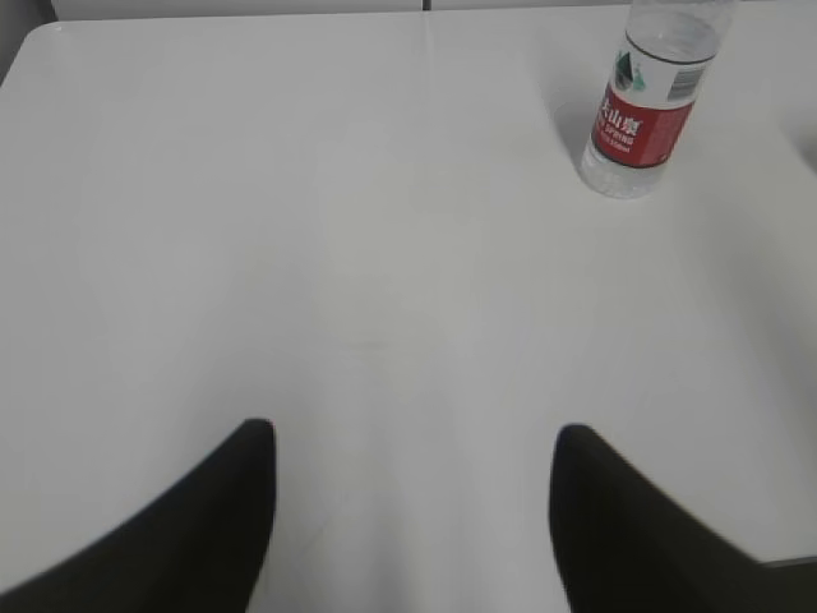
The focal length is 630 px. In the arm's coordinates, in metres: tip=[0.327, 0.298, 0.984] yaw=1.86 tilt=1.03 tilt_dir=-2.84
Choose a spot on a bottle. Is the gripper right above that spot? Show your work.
Bottle: at (646, 107)
Going straight down, the gripper lands: below the image
Error right in the image ≈ 0.151 m
Error up in the image ≈ 0.304 m
Image right, in the arm's axes = (cos(yaw), sin(yaw)) = (cos(1.86), sin(1.86)) = (-0.285, 0.958)
Image up, in the arm's axes = (-sin(yaw), cos(yaw)) = (-0.958, -0.285)
Move = error right × image right + error up × image up = 0.151 × (-0.285, 0.958) + 0.304 × (-0.958, -0.285) = (-0.334, 0.058) m
Target = tip + move = (0.327, 0.298) + (-0.334, 0.058) = (-0.007, 0.356) m
Length of the move = √((-0.334)² + 0.058²) = 0.339 m
Lined up (within 0.02 m)? 0.339 ≥ 0.02, so no
